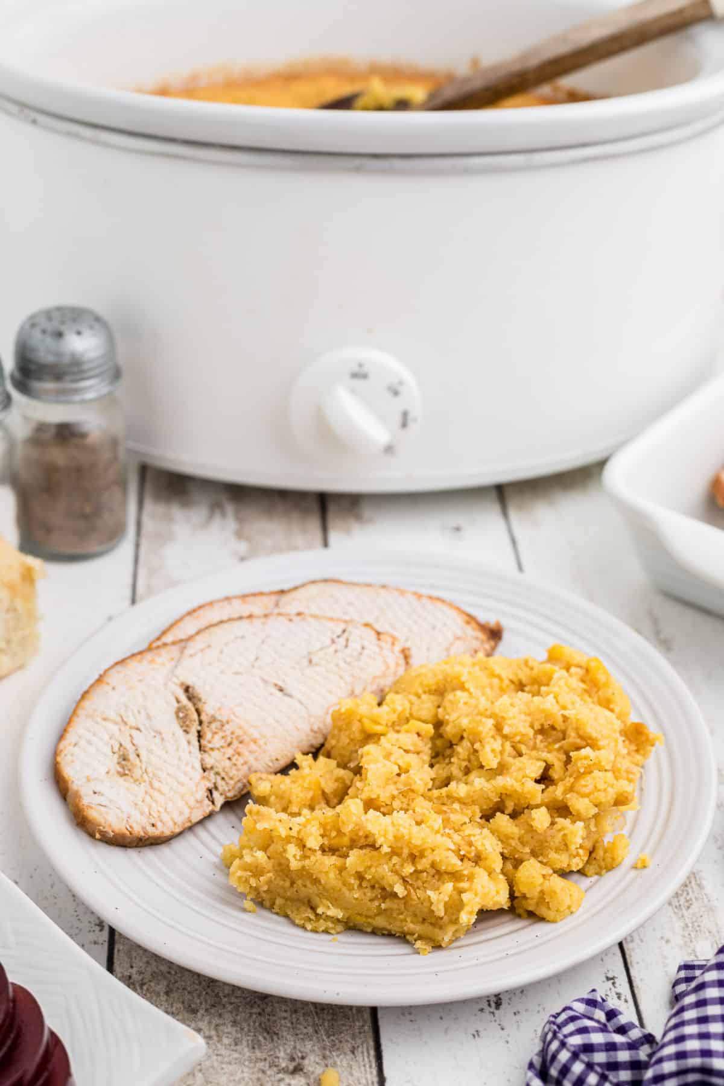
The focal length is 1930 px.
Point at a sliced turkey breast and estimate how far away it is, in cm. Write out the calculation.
Location: (209, 719)
Endpoints: (65, 794), (388, 635)
Size in pixels = sqrt((388 - 65)^2 + (794 - 635)^2) = 360 px
Real size ≈ 13.6 cm
Distance from the camera = focal length * real size / size in pixels = 1930 * 13.6 / 360 = 72.9 cm
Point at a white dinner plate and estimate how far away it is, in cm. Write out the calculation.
Location: (362, 962)
Endpoints: (43, 848), (710, 772)
Size in pixels = sqrt((710 - 43)^2 + (848 - 772)^2) = 671 px
Real size ≈ 23.9 cm
Distance from the camera = focal length * real size / size in pixels = 1930 * 23.9 / 671 = 68.7 cm
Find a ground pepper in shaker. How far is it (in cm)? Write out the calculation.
Location: (69, 435)
Endpoints: (64, 305), (73, 557)
Size in pixels = sqrt((73 - 64)^2 + (557 - 305)^2) = 252 px
Real size ≈ 11.0 cm
Distance from the camera = focal length * real size / size in pixels = 1930 * 11.0 / 252 = 84.2 cm
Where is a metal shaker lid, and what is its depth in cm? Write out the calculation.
Location: (65, 356)
Endpoints: (15, 354), (115, 358)
Size in pixels = sqrt((115 - 15)^2 + (358 - 354)^2) = 100 px
Real size ≈ 4.2 cm
Distance from the camera = focal length * real size / size in pixels = 1930 * 4.2 / 100 = 81.1 cm
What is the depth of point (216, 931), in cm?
66.1
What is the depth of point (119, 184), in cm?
81.5
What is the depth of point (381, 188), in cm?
79.5
